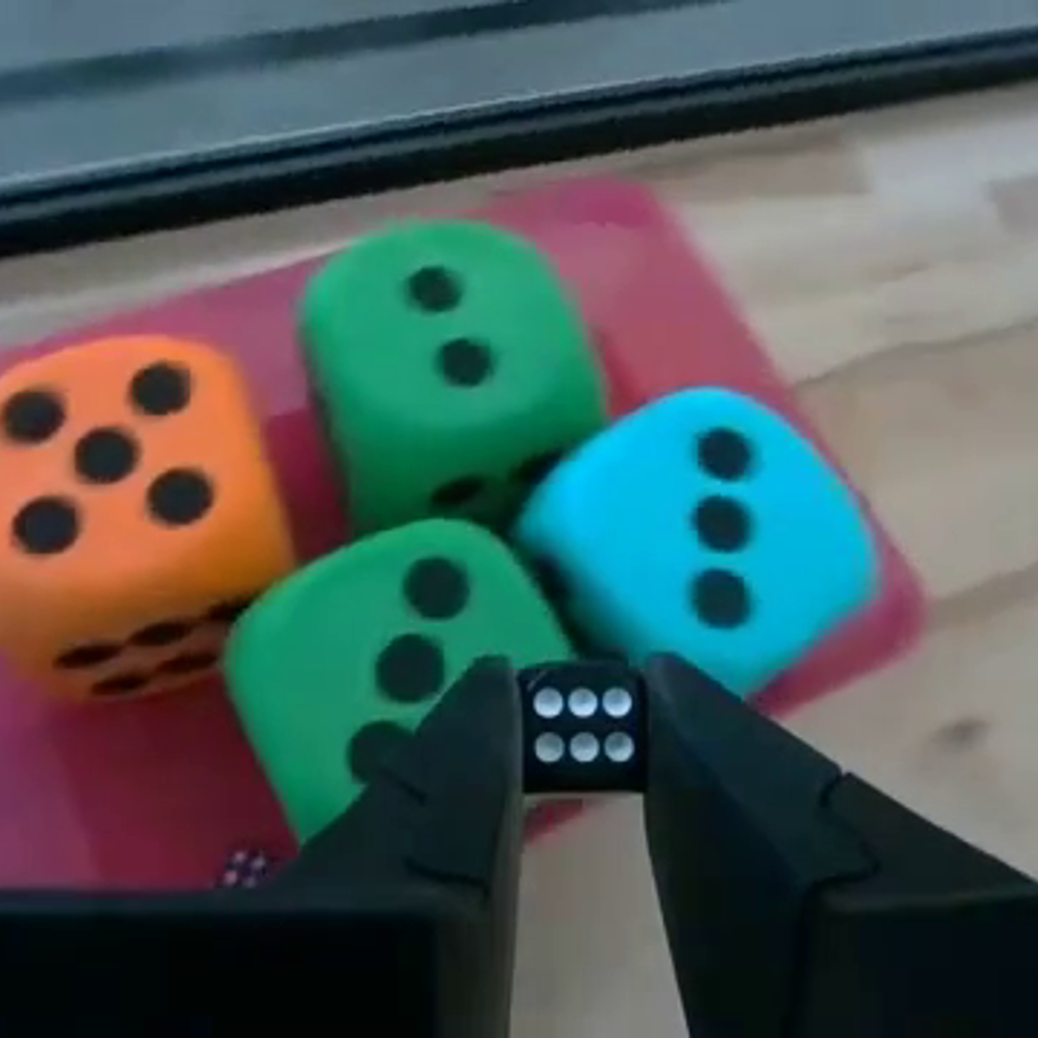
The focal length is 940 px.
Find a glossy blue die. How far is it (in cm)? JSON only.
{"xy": [693, 529], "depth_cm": 24.9}
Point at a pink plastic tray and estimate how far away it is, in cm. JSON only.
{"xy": [116, 797], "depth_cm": 28.3}
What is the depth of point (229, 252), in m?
0.368
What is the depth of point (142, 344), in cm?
25.2
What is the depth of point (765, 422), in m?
0.265
